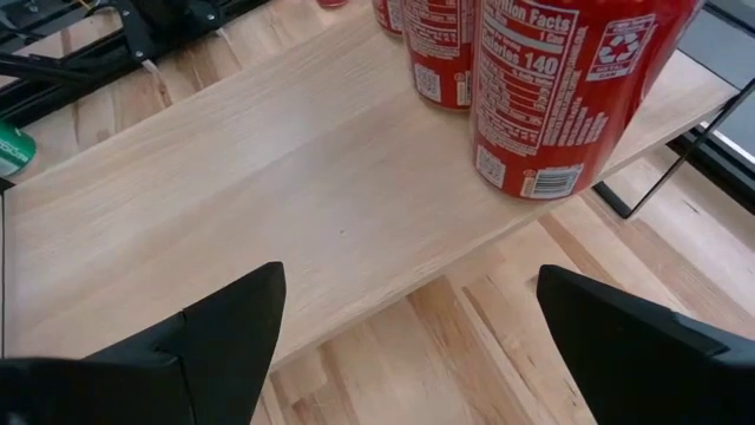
[request] Find: distance between gripper tips and the red can located at x=555, y=96.
[reply] The gap is 7.0 centimetres.
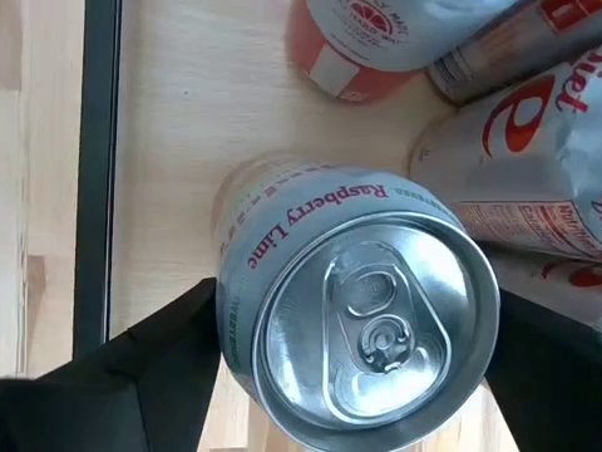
[request] Find: distance between gripper tips and the Raspberry Lime can located at x=355, y=308.
[reply] The gap is 2.8 centimetres.
